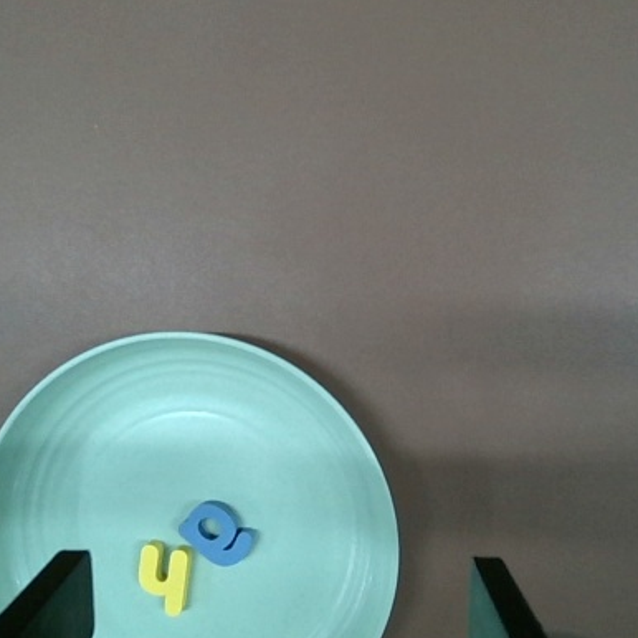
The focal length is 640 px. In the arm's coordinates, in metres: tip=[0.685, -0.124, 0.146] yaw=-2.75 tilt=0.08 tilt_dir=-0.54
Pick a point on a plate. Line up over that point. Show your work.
Plate: at (154, 425)
Spot straight below the gripper: (316, 470)
Error right in the image ≈ -0.080 m
Error up in the image ≈ 0.022 m
Image right, in the arm's axes = (cos(yaw), sin(yaw)) = (cos(-2.75), sin(-2.75)) = (-0.924, -0.382)
Image up, in the arm's axes = (-sin(yaw), cos(yaw)) = (0.382, -0.924)
Move = error right × image right + error up × image up = -0.080 × (-0.924, -0.382) + 0.022 × (0.382, -0.924) = (0.082, 0.010) m
New position = tip + move = (0.685, -0.124) + (0.082, 0.010) = (0.767, -0.114) m
Distance to move = √(0.082² + 0.010²) = 0.083 m
Lined up before the move (within 0.02 m)? 0.083 ≥ 0.02, so no
